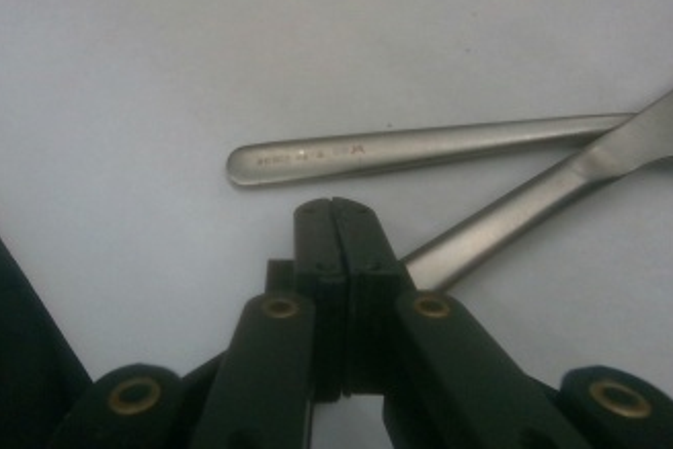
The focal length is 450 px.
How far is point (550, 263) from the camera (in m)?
0.112
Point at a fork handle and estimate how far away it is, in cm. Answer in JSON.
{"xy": [431, 148], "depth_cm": 12.1}
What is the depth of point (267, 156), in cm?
12.5
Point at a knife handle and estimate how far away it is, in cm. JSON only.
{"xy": [524, 214], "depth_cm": 11.6}
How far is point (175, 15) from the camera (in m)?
0.151
